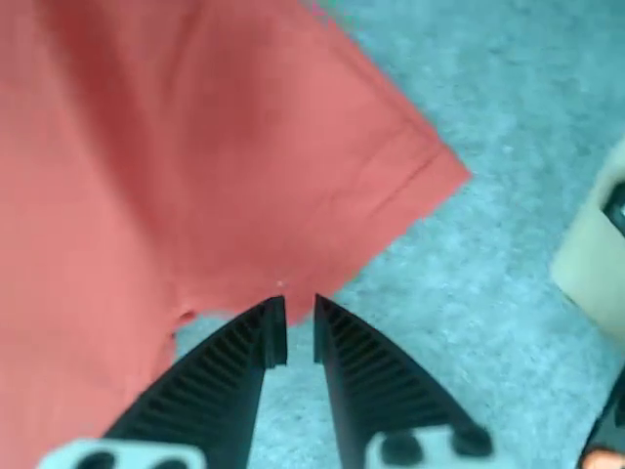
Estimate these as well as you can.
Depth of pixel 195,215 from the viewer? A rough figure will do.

20 centimetres

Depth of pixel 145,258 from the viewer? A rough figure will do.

20 centimetres

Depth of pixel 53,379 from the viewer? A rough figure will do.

23 centimetres

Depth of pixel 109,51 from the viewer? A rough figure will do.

17 centimetres

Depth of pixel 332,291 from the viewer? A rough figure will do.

21 centimetres

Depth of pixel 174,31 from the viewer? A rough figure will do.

17 centimetres

